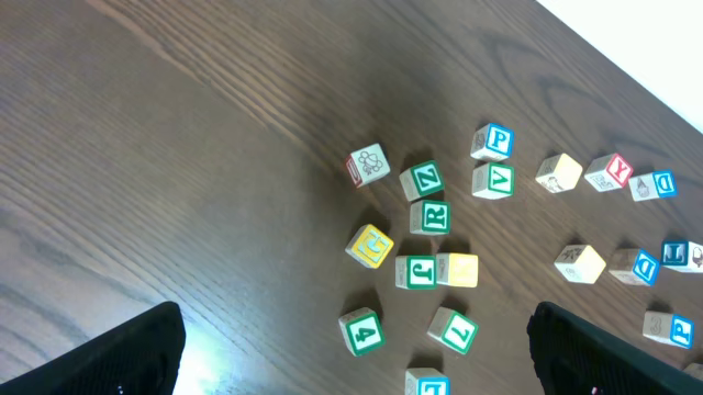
Keeping the blue-edged cube located at (x=494, y=137) where it is, which way must the small cube located at (x=359, y=324) be moved to reach it, right or left?
Right.
Does the small cube located at (x=359, y=324) come in narrower than 0.02 m? Write 1 for yes and 0 for no.
0
Looking at the picture, would you say the block located at (x=369, y=246) is left or right of the blue-edged cube located at (x=494, y=137)?
Left.
Is the blue-edged cube located at (x=494, y=137) narrow enough to go between the gripper's fingers at their full opening of 0.02 m? Write 1 for yes and 0 for no.
0
Does the block located at (x=369, y=246) measure under 0.073 m across? Write 1 for yes and 0 for no.
1
Up or down in the image: which way must the block located at (x=369, y=246) move to reach the small cube located at (x=359, y=324)?
Down.
